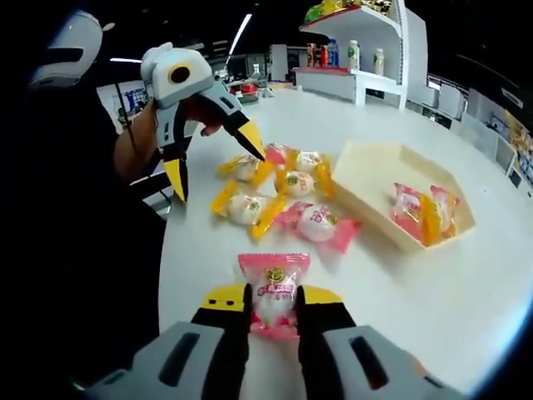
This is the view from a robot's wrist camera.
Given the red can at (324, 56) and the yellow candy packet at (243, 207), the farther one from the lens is the red can.
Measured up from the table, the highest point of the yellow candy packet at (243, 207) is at 2.3 cm.
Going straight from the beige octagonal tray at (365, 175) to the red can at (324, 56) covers 106.9 cm.
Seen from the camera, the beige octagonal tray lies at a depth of 21.4 cm.
